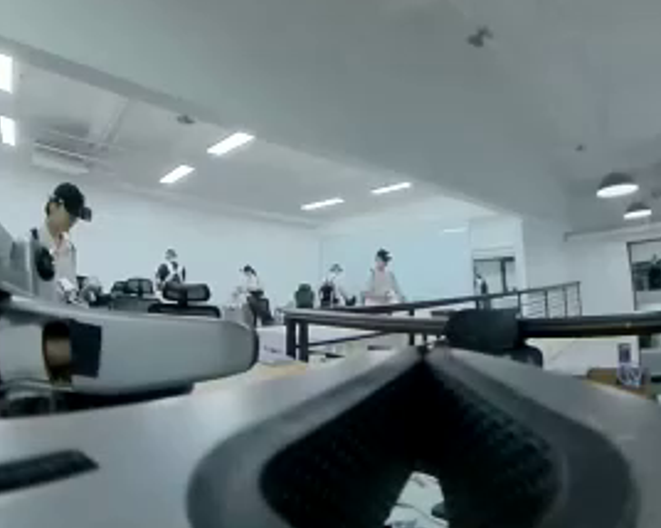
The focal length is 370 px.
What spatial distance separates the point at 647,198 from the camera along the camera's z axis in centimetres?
526.2

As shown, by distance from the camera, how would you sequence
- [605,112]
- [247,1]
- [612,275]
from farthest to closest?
[612,275] > [605,112] > [247,1]

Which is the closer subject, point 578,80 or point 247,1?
point 247,1

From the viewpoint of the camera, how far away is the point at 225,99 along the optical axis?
7.548ft

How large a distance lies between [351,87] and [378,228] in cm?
446.4

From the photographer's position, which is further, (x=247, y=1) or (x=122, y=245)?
(x=122, y=245)

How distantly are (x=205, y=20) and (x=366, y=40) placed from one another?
1428mm

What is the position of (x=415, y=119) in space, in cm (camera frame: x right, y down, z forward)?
(78.9, -137.7, 332.4)

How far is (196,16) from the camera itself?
208.5cm

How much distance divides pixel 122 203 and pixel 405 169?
5.55 m

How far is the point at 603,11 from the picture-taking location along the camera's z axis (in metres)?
2.32

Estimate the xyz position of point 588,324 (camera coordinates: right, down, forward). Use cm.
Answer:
(92.0, 27.3, 118.6)

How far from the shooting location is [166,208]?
6.98 m

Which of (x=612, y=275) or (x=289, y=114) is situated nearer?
(x=289, y=114)

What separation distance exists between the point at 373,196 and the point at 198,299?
4524 millimetres

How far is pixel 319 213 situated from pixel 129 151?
147.71 inches

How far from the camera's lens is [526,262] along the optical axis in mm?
5708

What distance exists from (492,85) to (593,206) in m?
3.98

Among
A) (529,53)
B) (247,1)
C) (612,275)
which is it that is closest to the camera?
(247,1)

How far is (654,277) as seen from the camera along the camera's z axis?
561.8 cm

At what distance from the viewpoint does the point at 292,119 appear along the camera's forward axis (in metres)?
2.60

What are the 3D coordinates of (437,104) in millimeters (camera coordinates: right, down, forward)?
(1080, -1639, 3499)

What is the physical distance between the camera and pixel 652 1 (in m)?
2.00
